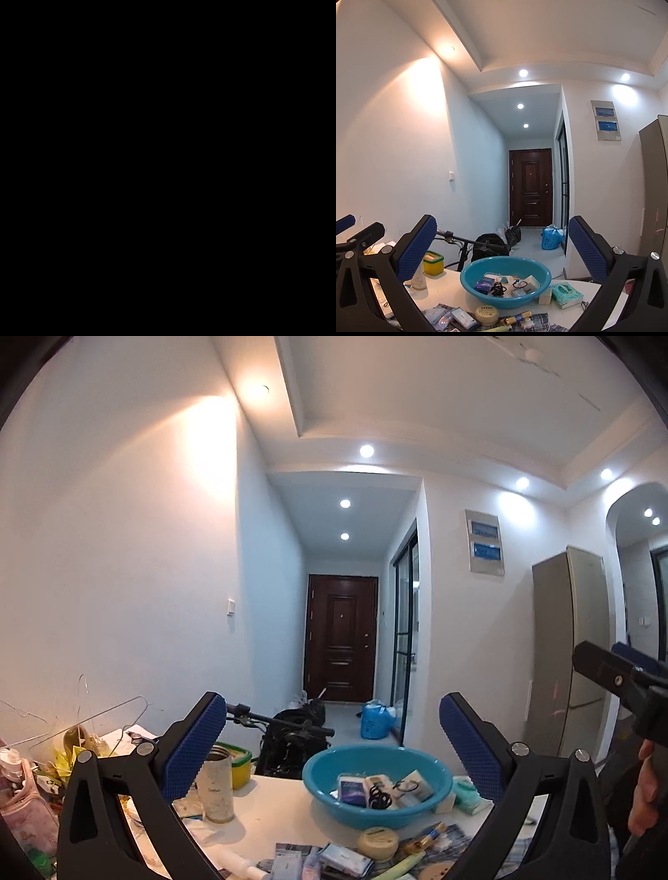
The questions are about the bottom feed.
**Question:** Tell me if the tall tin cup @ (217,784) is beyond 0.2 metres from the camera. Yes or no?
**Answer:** yes

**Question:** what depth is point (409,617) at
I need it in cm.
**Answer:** Roughly 263.7 centimetres from the viewpoint.

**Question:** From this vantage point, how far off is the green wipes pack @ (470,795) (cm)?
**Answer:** Its depth is about 43.0 centimetres.

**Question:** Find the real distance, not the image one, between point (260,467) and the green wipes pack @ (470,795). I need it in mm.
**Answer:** 2189 millimetres or so.

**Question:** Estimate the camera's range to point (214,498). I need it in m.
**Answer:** Roughly 1.109 metres from the viewpoint.

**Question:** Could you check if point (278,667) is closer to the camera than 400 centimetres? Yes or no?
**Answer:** yes

